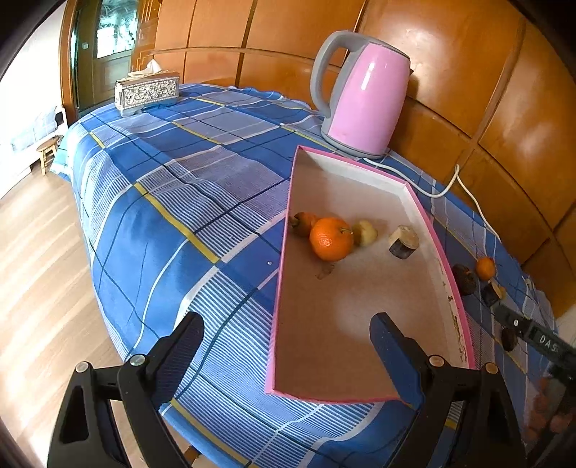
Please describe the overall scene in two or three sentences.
A table covered with a blue, white and yellow plaid cloth stands in a room with a light wooden floor and glossy brown panelling. A shallow tray with a few fruit-like items, a pink and grey kettle with a white cable, and a tissue box rest on it. Dark gripper parts are visible along the bottom edge, and a hand appears at the right.
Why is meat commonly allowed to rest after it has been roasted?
Resting allows the juices to redistribute so that the meat stays moist when it is carved.
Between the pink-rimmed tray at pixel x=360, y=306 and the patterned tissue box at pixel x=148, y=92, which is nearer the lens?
the pink-rimmed tray
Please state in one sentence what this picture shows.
The picture shows a pink-edged tray holding several small items, including an orange fruit, on a table with a blue plaid covering, with a pink kettle behind it.
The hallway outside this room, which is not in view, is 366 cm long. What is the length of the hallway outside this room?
366 cm
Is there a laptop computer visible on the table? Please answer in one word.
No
